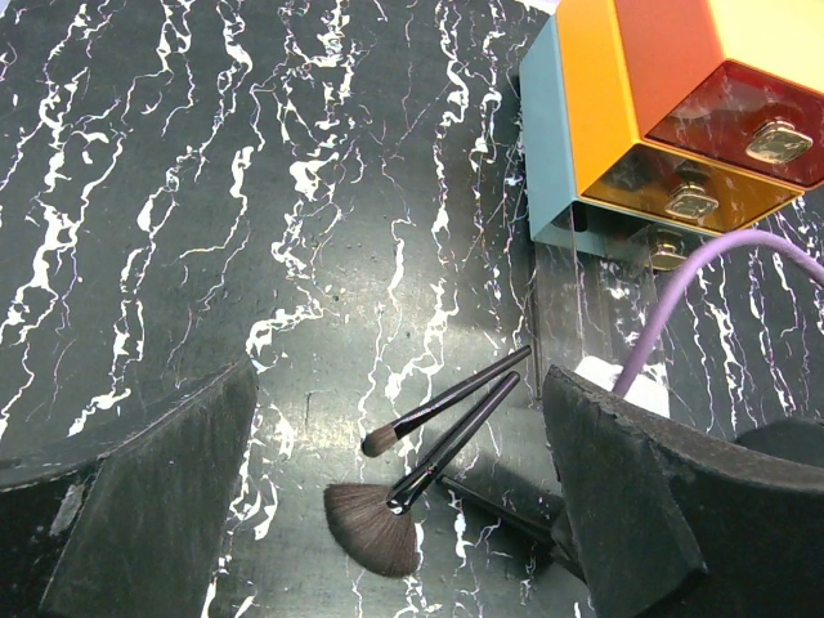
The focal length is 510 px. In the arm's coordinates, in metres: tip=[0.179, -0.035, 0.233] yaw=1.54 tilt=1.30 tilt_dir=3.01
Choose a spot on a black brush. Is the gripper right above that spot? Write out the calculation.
Black brush: pixel (384, 437)
Where the gripper would land: (298, 465)
Error right in the picture ≈ 0.058 m
Error up in the picture ≈ 0.021 m
Picture right, in the arm's axes = (cos(yaw), sin(yaw)) = (cos(1.54), sin(1.54)) = (0.031, 1.000)
Picture up, in the arm's axes = (-sin(yaw), cos(yaw)) = (-1.000, 0.031)
Move = error right · picture right + error up · picture up = 0.058 · (0.031, 1.000) + 0.021 · (-1.000, 0.031) = (-0.019, 0.059) m
New position = tip + move = (0.179, -0.035) + (-0.019, 0.059) = (0.160, 0.024) m
Distance to move = √((-0.019)² + 0.059²) = 0.062 m
Lined up (within 0.02 m)? 0.062 ≥ 0.02, so no
